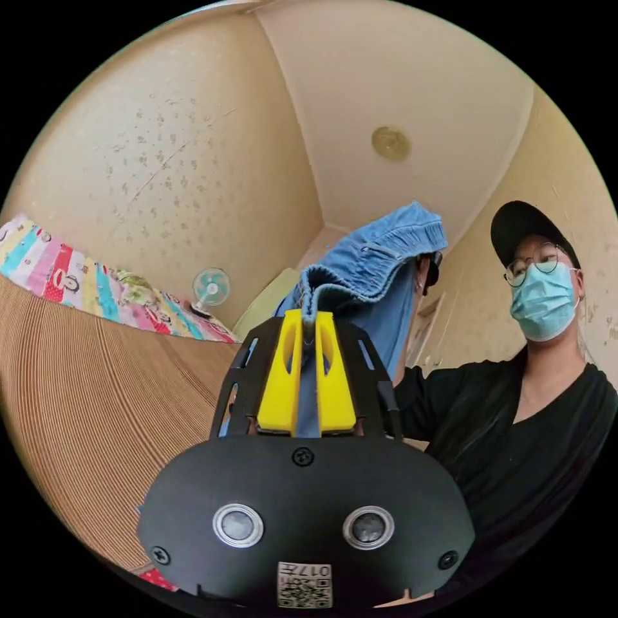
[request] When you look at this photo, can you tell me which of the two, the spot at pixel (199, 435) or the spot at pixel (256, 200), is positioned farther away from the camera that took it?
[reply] the spot at pixel (256, 200)
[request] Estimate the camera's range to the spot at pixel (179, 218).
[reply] about 1.08 m
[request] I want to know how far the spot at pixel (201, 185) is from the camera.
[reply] about 1.07 m
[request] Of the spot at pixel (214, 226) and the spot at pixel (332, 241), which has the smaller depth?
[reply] the spot at pixel (214, 226)
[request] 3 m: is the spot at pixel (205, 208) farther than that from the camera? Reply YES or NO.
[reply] NO
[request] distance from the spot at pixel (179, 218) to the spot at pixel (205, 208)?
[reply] about 0.24 m
